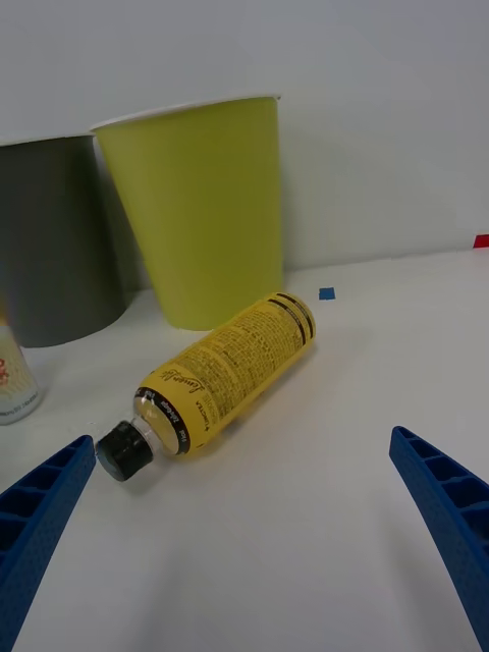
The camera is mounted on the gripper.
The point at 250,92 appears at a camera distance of 49.3 cm.
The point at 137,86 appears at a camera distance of 50.0 cm.
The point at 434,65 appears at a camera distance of 46.4 cm.
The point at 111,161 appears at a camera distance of 40.0 cm.
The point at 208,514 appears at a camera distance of 23.8 cm.
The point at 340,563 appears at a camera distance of 20.0 cm.
